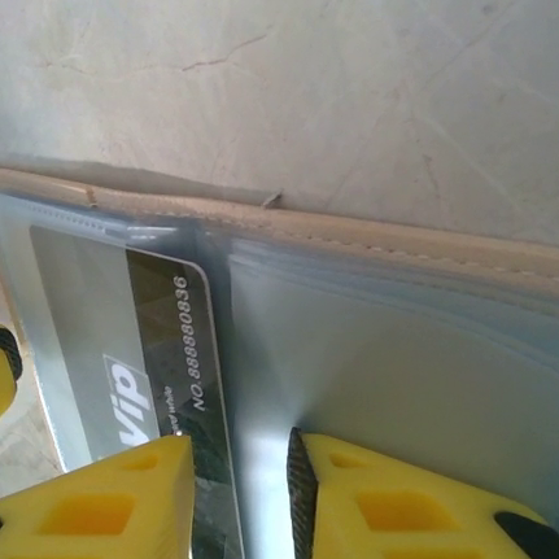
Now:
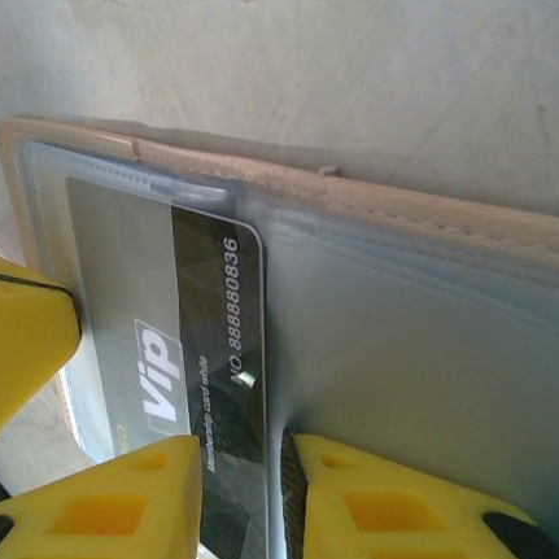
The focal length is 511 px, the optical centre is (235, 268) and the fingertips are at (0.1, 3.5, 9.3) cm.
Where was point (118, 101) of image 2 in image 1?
[80, 154]
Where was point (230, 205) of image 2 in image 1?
[186, 240]
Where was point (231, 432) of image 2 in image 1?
[200, 456]
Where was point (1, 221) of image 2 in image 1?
out of view
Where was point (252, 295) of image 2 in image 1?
[204, 326]
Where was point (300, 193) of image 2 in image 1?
[248, 226]
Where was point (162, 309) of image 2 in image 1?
[127, 344]
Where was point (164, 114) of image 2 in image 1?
[121, 165]
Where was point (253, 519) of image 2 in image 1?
[229, 539]
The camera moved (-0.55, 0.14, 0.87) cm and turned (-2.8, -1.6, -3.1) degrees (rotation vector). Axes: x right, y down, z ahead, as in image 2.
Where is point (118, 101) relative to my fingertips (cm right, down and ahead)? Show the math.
In image 1: (80, 154)
Lens distortion: small
With the camera's turn undone = (80, 154) rotated by (2.8, 1.6, 3.1) degrees = (101, 121)
Parallax in y = 121 - 101 = 20 px
Pixels from centre = 121 - 268 = -147 px
Depth = (focal length * move down - pixels from centre * move ahead) / parallax = (511 * 0.14 - (-147) * 0.87) / 20 = (71.54 - (-127.89)) / 20 = 199.43 / 20 = 10.0 cm
Right of the camera = (x - centre x) * depth / focal length = (118 - 235) * 10.0 / 511 = -2.3 cm
Down from the camera = (y - centre y) * depth / focal length = (101 - 268) * 10.0 / 511 = -3.3 cm
From the fingertips = (right, down, depth) - fingertips = (-2.3, -3.3, 10.0) - (0.1, 3.5, 9.3) = (-2.4, -6.8, 0.7) cm
Between the fingers? no
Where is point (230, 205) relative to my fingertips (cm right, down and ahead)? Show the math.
In image 1: (186, 240)
Lens distortion: small
With the camera's turn undone = (186, 240) rotated by (2.8, 1.6, 3.1) degrees = (202, 213)
Parallax in x = 202 - 230 = -28 px
Pixels from centre = 202 - 235 = -33 px
Depth = (focal length * move right - pixels from centre * move ahead) / parallax = (511 * (-0.55) - (-33) * 0.87) / (-28) = (-281.05 - (-28.71)) / (-28) = -252.34 / (-28) = 9.0 cm
Right of the camera = (x - centre x) * depth / focal length = (230 - 235) * 9.0 / 511 = -0.1 cm
Down from the camera = (y - centre y) * depth / focal length = (205 - 268) * 9.0 / 511 = -1.1 cm
From the fingertips = (right, down, depth) - fingertips = (-0.1, -1.1, 9.0) - (0.1, 3.5, 9.3) = (-0.2, -4.6, -0.3) cm
Between the fingers? no
